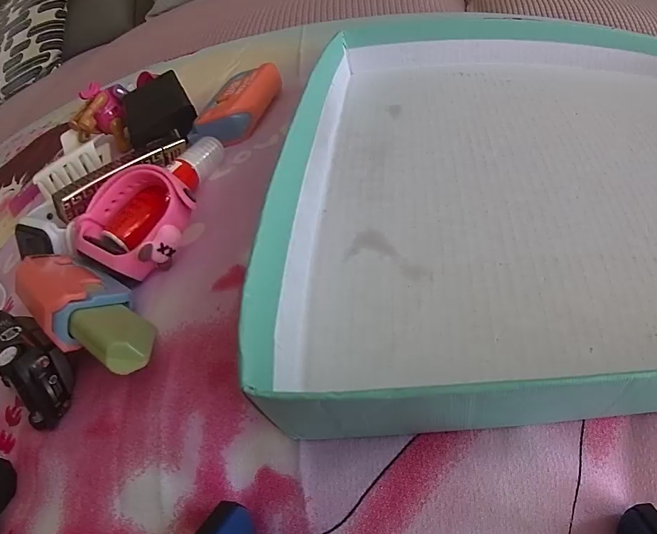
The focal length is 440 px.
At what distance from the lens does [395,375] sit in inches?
4.72

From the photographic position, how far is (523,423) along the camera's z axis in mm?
95

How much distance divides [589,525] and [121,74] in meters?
0.662

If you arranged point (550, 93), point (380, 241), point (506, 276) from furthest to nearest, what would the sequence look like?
point (550, 93), point (380, 241), point (506, 276)

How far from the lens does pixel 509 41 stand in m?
0.229

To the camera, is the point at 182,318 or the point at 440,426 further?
the point at 182,318

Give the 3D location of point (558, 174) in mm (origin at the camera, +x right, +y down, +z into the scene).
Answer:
(91, -43, 161)

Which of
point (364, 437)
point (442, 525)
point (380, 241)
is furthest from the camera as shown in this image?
point (380, 241)

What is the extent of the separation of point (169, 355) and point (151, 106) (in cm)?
17.8

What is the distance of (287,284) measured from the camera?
0.138 m

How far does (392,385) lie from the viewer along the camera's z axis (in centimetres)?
11.8

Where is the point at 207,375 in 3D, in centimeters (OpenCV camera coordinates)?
(-4.0, 3.3, 13.6)

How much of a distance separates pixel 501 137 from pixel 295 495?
6.67 inches

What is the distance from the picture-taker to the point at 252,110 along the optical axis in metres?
0.239

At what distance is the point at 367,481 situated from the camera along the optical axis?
102mm

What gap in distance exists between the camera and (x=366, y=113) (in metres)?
0.221

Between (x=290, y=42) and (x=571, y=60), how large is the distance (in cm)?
22.6

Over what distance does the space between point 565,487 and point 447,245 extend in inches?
3.48

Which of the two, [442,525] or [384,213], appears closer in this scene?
[442,525]

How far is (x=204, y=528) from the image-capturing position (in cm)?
8.7

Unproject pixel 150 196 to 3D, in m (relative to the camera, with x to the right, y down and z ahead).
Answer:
(-0.087, -0.038, 0.199)

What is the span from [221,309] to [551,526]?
0.126 m

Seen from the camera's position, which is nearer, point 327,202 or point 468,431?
point 468,431
